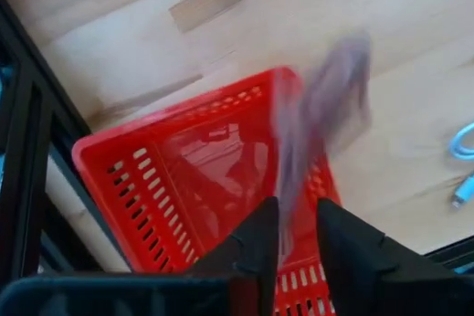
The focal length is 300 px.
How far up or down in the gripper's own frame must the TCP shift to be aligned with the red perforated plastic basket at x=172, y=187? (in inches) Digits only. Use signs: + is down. 1.3
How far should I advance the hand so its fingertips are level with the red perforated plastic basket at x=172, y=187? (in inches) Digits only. 3.6
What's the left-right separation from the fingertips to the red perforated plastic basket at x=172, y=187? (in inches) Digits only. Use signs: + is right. -3.1
